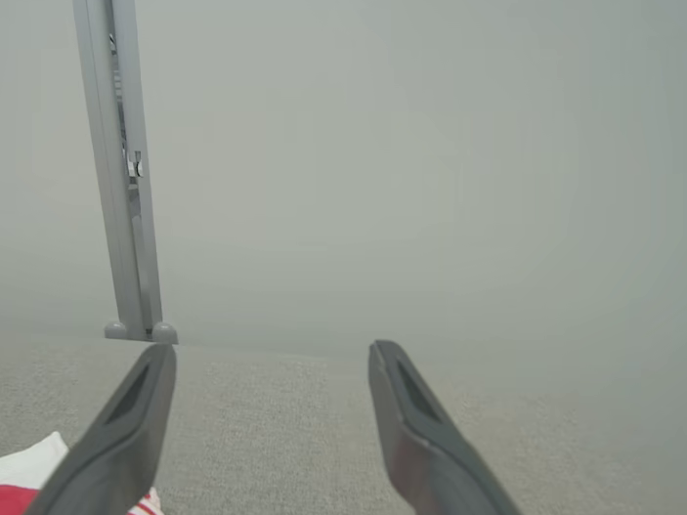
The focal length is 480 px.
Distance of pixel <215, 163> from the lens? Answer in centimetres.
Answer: From where the picture was taken, pixel <215, 163> is about 62.5 centimetres away.
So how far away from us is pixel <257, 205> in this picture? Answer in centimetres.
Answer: The depth of pixel <257, 205> is 64.6 centimetres.
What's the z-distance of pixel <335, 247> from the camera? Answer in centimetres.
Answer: The camera sees pixel <335, 247> at a depth of 66.6 centimetres.
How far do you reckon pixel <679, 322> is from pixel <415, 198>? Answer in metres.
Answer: The vector from pixel <679, 322> to pixel <415, 198> has a length of 0.373 metres.
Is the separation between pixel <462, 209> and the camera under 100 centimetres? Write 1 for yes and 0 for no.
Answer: 1
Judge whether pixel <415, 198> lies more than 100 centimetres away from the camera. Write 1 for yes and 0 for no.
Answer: 0
